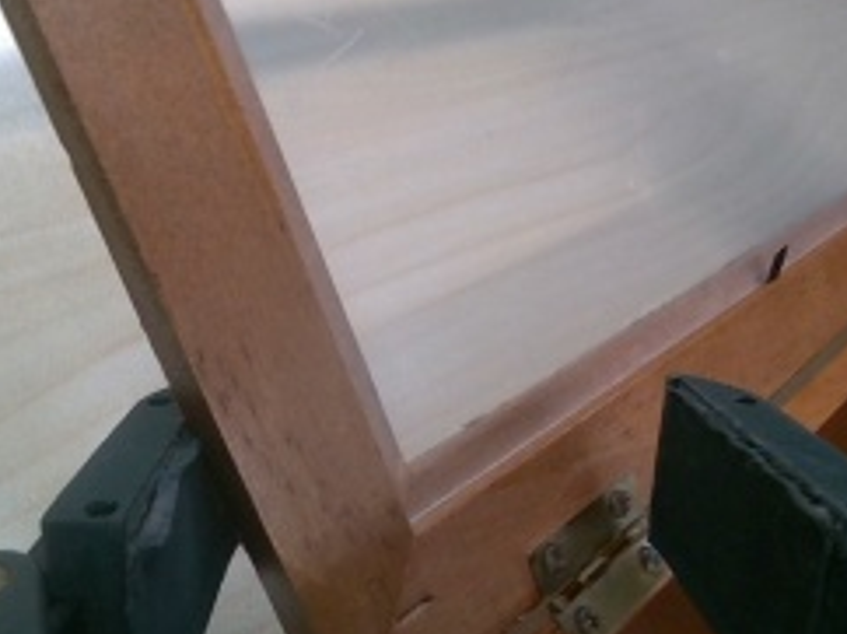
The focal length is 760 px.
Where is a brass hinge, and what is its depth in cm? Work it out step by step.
Pixel: (600, 572)
Edges: (568, 522), (639, 609)
Size in pixels = sqrt((639 - 568)^2 + (609 - 522)^2) = 112 px
Physical size ≈ 1.3 cm
Distance from the camera = focal length * physical size / size in pixels = 760 * 1.3 / 112 = 8.8 cm
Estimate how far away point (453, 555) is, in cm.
8.4
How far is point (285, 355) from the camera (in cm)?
7.7
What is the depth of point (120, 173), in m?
0.069
